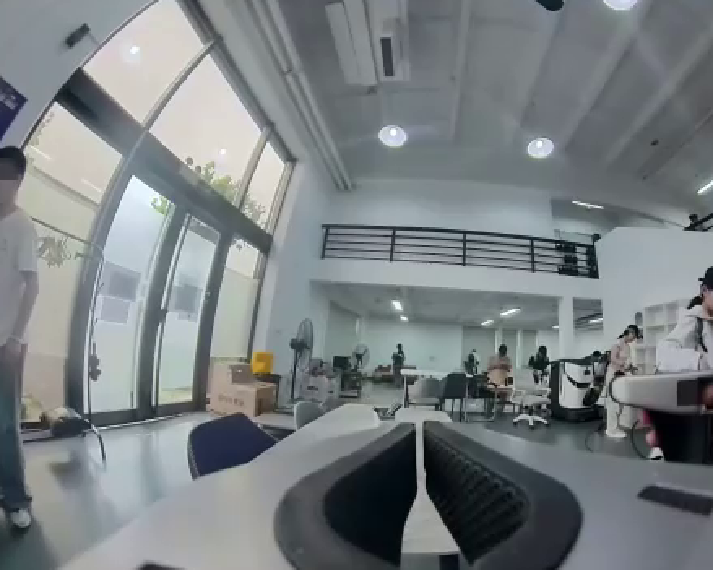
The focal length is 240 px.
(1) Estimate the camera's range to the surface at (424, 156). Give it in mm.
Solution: roughly 5204 mm
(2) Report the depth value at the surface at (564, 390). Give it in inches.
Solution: roughly 109.6 in
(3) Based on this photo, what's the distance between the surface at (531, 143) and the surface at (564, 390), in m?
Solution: roughly 4.481 m
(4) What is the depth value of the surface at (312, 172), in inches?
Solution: roughly 193.7 in
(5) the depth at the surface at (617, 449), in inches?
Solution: roughly 53.7 in
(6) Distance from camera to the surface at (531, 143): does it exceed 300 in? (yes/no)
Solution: no
